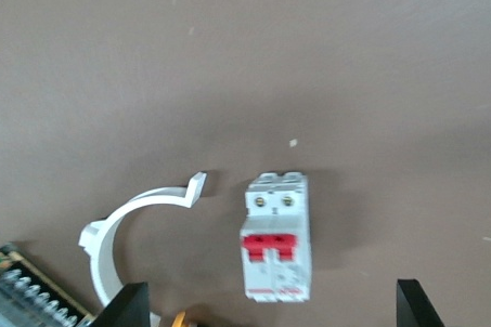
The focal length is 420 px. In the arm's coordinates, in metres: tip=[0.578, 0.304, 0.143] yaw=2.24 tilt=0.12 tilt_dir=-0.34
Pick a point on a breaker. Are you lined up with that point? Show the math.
Breaker: pixel (274, 232)
Spot straight below the gripper: (298, 201)
Gap right in the image ≈ -0.013 m
Gap up in the image ≈ -0.013 m
Image right, in the arm's axes = (cos(yaw), sin(yaw)) = (cos(2.24), sin(2.24)) = (-0.620, 0.784)
Image up, in the arm's axes = (-sin(yaw), cos(yaw)) = (-0.784, -0.620)
Move = gap right * image right + gap up * image up = -0.013 * (-0.620, 0.784) + (-0.013) * (-0.784, -0.620) = (0.018, -0.002) m
New position = tip + move = (0.578, 0.304) + (0.018, -0.002) = (0.596, 0.302) m
Length of the move = sqrt(0.018^2 + (-0.002)^2) = 0.018 m
Lined up (within 0.02 m)? 0.018 < 0.02, so yes
